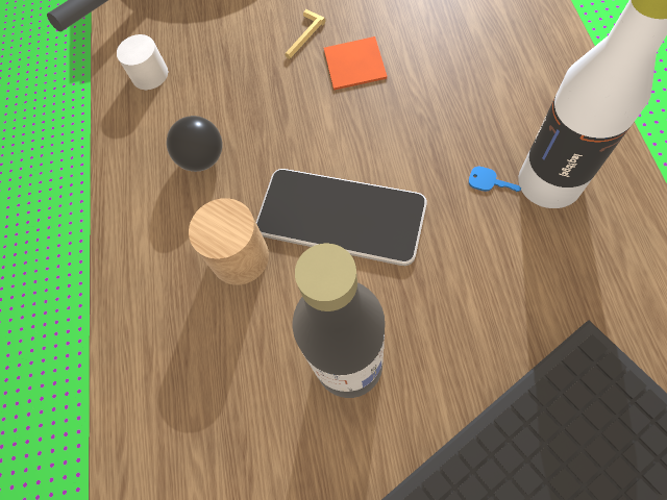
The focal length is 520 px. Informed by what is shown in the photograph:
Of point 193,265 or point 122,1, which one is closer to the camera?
point 193,265

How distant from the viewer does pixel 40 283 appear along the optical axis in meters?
1.529

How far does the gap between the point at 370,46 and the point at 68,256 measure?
1.303 meters

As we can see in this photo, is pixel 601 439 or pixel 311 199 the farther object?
pixel 311 199

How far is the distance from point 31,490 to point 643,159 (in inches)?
58.99

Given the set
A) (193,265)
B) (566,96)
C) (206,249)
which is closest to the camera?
(566,96)

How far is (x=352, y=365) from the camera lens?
326mm

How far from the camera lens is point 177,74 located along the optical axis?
61.3 cm

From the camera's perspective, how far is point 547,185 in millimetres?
479

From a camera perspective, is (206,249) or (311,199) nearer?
(206,249)

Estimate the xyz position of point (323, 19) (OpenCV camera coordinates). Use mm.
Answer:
(-12, -273, 618)

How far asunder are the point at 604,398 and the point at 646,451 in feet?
0.148

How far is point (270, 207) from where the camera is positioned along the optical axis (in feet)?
1.718

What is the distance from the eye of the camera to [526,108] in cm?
55.6

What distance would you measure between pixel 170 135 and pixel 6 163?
153.0 centimetres

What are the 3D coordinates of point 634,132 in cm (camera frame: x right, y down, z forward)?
(30.0, -11.7, 53.5)

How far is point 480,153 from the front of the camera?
539mm

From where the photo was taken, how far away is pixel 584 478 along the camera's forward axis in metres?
0.402

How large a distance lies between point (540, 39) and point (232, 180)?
374 mm

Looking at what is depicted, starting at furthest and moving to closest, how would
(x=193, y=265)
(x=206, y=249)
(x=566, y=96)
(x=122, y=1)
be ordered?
(x=122, y=1), (x=193, y=265), (x=206, y=249), (x=566, y=96)

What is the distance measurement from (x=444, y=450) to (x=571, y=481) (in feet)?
0.309

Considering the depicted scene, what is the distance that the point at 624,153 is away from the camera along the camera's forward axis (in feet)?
1.727

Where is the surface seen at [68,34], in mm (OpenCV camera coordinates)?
(-996, -808, 1926)
